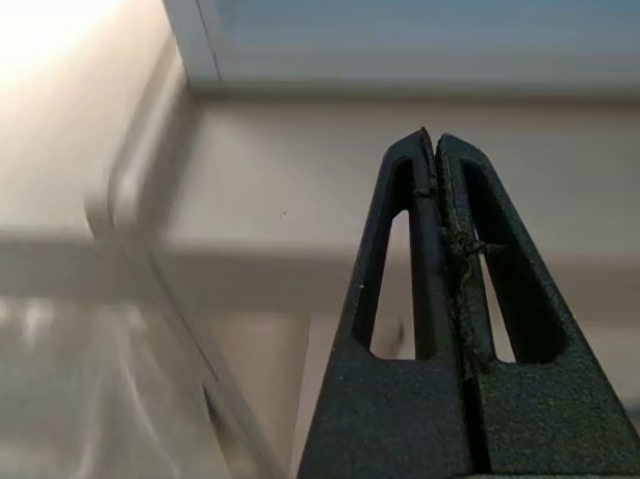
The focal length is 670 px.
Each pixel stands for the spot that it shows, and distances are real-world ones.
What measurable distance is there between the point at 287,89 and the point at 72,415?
0.555 metres

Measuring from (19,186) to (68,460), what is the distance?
52.3 cm

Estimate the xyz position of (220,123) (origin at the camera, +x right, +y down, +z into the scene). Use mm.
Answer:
(-65, -77, 450)

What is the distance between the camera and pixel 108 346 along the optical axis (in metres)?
0.766

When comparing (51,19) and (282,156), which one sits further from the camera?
(51,19)

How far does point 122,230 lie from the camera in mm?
398

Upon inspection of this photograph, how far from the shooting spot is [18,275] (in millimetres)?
457

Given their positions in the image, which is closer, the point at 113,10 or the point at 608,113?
the point at 608,113

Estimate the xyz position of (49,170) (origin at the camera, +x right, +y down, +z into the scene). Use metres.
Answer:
(-0.171, -0.044, 0.444)

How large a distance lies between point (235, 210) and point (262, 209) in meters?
0.016

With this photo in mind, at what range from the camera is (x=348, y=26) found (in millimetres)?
416

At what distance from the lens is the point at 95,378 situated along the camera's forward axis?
79.8 cm

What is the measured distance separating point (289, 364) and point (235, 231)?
0.423m

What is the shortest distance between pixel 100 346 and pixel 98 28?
0.374 meters

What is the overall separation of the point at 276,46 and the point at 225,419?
39.3cm

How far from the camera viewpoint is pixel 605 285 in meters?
0.381

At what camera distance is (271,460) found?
761 mm

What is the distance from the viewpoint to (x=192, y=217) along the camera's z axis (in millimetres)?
410

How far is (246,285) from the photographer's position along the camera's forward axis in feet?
1.407

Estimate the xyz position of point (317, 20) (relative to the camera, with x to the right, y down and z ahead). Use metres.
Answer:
(-0.001, -0.140, 0.423)
